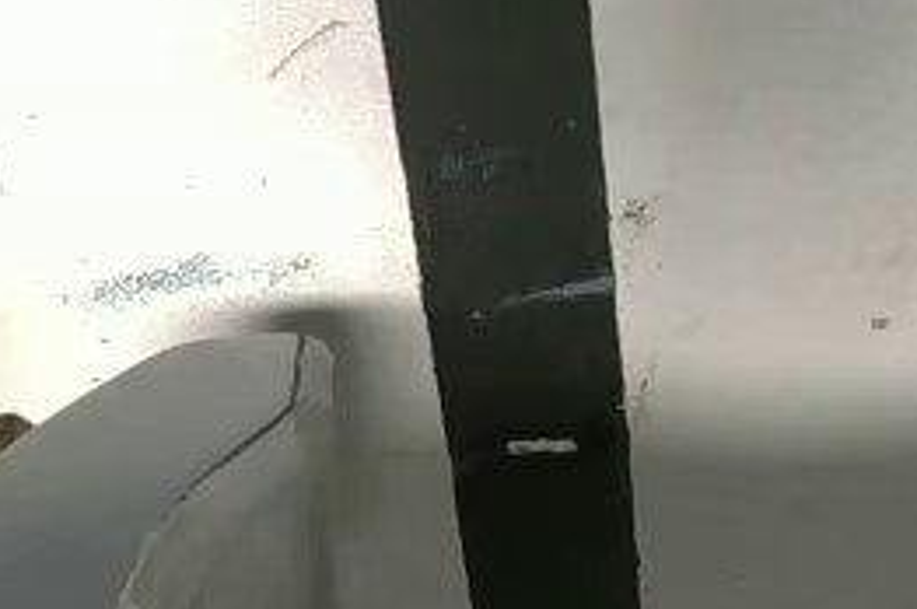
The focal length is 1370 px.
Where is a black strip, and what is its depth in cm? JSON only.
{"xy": [509, 267], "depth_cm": 14.3}
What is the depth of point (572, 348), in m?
0.146
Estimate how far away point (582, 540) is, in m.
0.159
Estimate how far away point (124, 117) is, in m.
0.142
